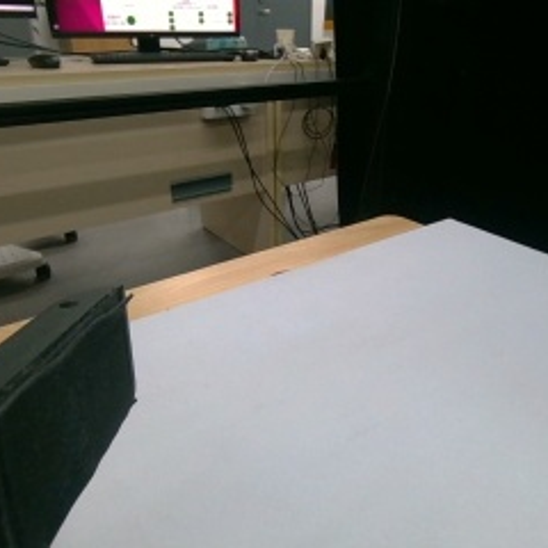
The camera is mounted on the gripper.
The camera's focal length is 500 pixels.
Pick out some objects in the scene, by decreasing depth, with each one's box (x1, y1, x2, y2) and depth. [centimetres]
1. black keyboard: [89, 50, 235, 64]; 158.5 cm
2. black computer mouse: [27, 53, 62, 68]; 129.9 cm

